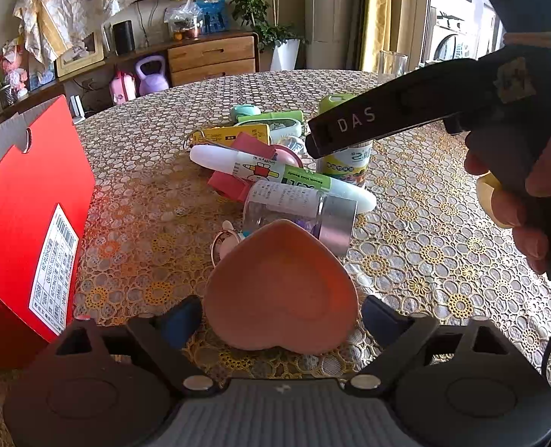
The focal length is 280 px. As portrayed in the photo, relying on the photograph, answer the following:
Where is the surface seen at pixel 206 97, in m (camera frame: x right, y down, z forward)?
(-0.115, -0.209, 0.433)

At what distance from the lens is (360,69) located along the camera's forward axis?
146.3 centimetres

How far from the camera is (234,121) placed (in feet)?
1.10

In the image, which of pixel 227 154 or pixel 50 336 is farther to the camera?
pixel 227 154

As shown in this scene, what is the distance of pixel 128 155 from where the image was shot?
304 mm

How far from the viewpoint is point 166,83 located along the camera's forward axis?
137.1cm

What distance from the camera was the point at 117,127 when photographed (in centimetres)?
37.4

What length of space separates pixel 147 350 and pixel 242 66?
170.0 cm

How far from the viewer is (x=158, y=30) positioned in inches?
54.44

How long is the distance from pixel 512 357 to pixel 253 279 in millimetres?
105

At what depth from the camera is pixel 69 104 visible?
127.4 centimetres

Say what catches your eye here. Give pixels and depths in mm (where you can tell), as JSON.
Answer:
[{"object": "white marker", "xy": [281, 171], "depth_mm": 189}, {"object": "silver lid", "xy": [338, 223], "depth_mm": 160}, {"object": "open red box", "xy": [26, 213]}, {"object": "pink heart-shaped dish", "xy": [281, 282], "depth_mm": 123}]

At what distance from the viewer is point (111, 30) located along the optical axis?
119.7cm

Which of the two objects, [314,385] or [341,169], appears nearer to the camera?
[314,385]

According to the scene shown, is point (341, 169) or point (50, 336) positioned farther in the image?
point (341, 169)

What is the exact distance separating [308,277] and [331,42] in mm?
1819

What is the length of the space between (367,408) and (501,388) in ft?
0.12

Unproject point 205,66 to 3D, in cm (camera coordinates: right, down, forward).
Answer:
(-39.5, -87.7, 138.2)
